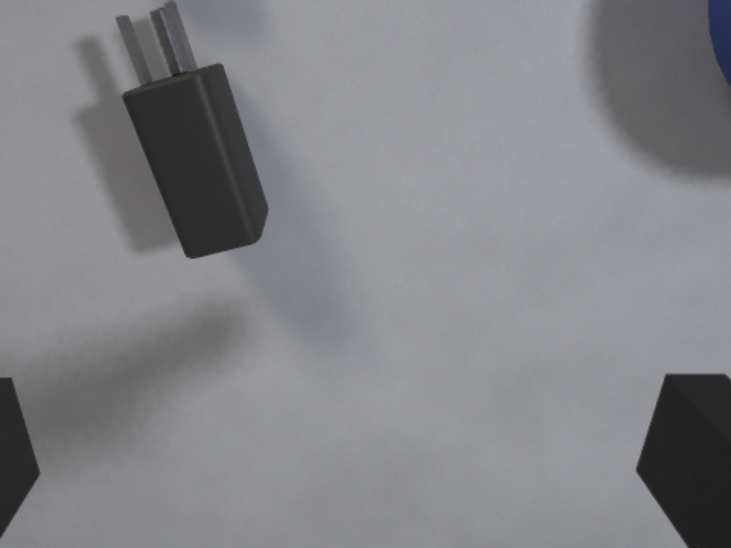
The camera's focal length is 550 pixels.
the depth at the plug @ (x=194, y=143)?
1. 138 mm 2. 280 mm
1
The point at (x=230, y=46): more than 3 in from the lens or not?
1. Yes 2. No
1
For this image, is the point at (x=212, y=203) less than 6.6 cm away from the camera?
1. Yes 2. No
2
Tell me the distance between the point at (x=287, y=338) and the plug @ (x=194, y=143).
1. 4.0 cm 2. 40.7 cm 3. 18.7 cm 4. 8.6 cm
4
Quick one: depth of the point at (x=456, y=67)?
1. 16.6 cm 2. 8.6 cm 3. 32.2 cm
1
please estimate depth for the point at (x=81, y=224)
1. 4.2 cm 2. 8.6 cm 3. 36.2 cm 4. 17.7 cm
4
